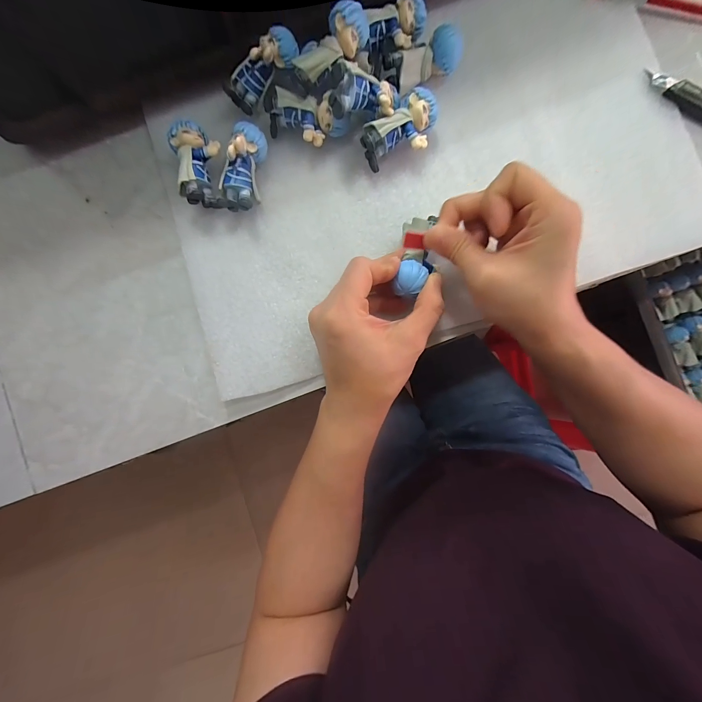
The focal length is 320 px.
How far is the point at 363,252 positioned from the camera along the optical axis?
25.5 centimetres

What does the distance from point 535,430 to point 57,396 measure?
1.660 ft

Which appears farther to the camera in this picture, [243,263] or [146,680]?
[146,680]

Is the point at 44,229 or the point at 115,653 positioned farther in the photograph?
the point at 115,653

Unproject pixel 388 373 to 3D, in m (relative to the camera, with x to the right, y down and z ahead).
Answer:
(0.023, 0.014, 0.202)

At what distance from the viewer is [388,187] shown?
0.845ft

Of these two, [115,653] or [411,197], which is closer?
[411,197]

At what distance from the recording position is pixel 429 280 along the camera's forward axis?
21.8 centimetres

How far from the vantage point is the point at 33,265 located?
0.267 meters

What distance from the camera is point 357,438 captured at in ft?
0.696

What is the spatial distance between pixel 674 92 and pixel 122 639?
7.366 feet

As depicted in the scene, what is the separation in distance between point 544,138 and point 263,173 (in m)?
0.225

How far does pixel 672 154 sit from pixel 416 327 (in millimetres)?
256

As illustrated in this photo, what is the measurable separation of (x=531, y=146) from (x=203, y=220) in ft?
0.878

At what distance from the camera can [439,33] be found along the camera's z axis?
239mm

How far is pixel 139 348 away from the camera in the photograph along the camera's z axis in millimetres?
258

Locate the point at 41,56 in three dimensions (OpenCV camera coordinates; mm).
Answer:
(-199, -189, 208)

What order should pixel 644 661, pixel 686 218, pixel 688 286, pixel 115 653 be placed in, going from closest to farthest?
1. pixel 644 661
2. pixel 686 218
3. pixel 688 286
4. pixel 115 653

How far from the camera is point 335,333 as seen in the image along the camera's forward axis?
19.0cm

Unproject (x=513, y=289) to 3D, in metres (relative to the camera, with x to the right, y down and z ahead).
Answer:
(0.094, -0.035, 0.186)

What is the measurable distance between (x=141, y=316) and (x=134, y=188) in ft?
0.354

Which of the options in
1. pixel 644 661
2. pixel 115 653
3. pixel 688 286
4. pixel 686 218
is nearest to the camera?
pixel 644 661

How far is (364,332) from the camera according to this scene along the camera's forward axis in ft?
0.636
